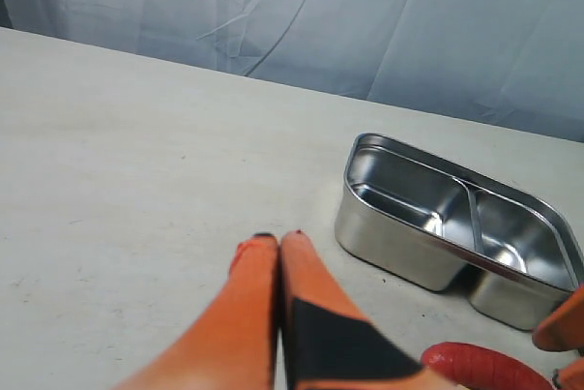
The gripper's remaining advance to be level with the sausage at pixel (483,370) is 144 millimeters.
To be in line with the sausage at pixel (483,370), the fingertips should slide 137 millimeters to the right.
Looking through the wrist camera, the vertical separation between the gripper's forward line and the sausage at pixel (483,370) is 179 millimeters down.
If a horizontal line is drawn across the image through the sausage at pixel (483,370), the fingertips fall above it.
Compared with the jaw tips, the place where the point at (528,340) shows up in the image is lower.
